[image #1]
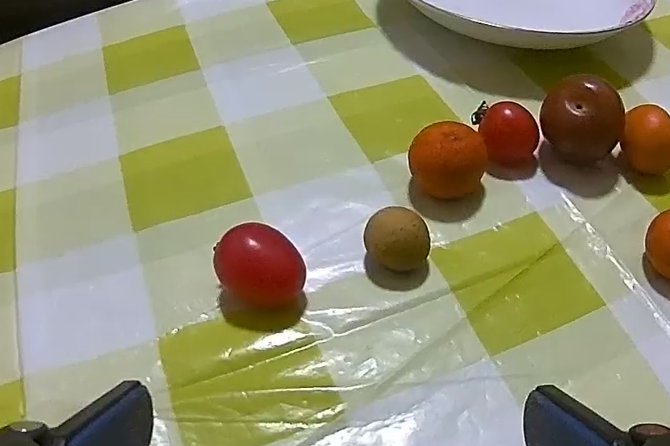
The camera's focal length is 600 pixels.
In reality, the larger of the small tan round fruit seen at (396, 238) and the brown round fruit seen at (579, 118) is the brown round fruit.
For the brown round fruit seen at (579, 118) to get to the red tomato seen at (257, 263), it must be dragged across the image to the left.
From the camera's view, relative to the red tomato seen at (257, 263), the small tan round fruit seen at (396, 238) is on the right.
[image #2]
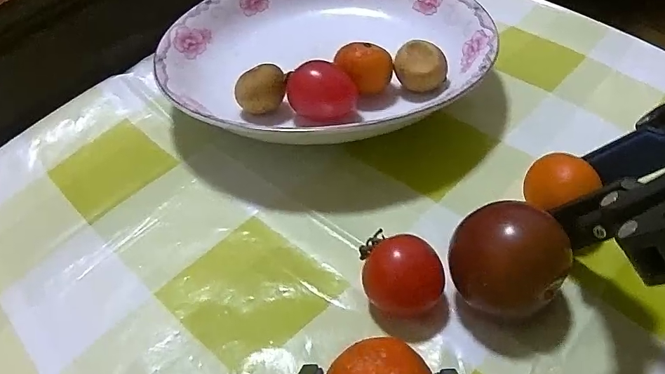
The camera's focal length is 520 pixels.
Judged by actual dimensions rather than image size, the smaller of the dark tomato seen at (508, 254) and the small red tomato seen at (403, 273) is the small red tomato.
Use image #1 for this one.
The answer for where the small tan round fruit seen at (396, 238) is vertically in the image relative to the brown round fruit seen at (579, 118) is down.
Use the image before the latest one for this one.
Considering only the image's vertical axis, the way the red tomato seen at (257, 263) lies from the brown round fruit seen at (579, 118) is down.
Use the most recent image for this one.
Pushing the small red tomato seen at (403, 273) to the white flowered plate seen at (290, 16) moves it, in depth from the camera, farther
